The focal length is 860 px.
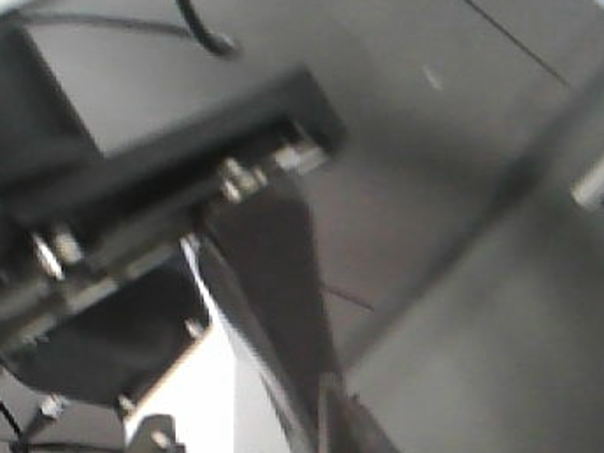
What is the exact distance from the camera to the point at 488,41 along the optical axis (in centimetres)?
101.9

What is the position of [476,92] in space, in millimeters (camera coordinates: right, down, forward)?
(209, -161, 1063)

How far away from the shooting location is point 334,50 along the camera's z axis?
0.95 metres

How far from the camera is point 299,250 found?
186mm

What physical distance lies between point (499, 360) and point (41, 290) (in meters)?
1.03

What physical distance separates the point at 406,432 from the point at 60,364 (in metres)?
0.81

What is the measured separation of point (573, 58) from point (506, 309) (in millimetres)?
327

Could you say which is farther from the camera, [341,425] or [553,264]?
[553,264]

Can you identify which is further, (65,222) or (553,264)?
(553,264)

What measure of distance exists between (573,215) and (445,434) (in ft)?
1.09

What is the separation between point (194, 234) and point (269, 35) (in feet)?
2.45

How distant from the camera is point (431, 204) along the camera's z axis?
3.817 feet

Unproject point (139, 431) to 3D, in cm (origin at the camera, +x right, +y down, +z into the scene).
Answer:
(-2.0, 2.5, 10.6)

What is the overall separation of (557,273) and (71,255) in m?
1.03

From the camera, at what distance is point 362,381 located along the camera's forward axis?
4.203 feet

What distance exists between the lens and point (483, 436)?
1.12 metres

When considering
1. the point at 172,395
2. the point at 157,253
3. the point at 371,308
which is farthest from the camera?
the point at 371,308

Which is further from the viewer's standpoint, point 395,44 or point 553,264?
point 553,264

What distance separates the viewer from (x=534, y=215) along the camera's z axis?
3.864 feet

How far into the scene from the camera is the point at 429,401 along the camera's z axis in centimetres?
119.4

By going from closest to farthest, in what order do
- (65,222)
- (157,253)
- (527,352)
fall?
(65,222), (157,253), (527,352)

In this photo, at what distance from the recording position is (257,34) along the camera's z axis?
35.41 inches

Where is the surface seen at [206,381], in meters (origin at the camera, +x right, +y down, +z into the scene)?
(-0.053, 0.086, 0.473)
